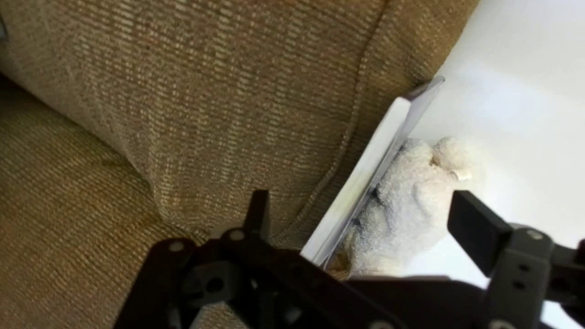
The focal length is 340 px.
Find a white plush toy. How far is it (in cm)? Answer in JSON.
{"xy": [399, 227], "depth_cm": 30.4}
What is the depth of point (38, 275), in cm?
26.1
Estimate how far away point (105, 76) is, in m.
0.186
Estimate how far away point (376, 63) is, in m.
0.204
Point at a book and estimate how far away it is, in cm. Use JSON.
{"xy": [407, 108], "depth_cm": 16.2}
